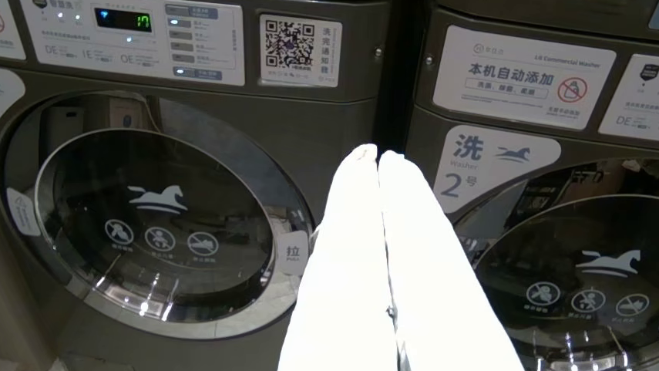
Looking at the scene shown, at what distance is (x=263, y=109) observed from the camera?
2.288ft

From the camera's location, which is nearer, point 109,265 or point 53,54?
point 53,54

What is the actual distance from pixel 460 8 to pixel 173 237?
0.60 meters

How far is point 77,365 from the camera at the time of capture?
119.9 cm

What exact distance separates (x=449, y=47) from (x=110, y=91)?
46.0 centimetres

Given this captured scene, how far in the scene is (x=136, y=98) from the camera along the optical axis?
0.71 meters

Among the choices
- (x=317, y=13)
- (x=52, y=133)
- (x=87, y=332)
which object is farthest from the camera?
(x=87, y=332)

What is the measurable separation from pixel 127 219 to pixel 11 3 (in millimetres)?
375

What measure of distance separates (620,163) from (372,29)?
0.38 m

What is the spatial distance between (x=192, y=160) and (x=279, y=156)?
5.55 inches

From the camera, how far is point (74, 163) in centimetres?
81.2

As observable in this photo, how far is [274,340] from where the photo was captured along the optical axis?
3.335 ft

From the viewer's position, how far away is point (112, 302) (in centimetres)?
98.8

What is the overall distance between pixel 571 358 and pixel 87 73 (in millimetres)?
953

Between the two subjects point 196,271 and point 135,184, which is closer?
point 135,184

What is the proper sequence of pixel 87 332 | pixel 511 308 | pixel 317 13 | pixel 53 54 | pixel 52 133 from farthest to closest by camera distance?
1. pixel 87 332
2. pixel 511 308
3. pixel 52 133
4. pixel 53 54
5. pixel 317 13

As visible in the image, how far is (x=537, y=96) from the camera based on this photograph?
624mm

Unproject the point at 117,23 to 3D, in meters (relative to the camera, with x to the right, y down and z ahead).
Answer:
(-0.263, -0.201, 0.632)

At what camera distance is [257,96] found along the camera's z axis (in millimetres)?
684

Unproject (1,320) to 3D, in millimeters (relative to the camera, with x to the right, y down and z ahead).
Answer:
(-744, 307, 1135)

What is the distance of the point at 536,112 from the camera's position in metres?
0.64

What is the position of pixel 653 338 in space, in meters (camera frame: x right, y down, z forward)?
(0.581, 0.273, 0.887)

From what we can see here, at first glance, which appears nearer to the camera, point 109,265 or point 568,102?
point 568,102
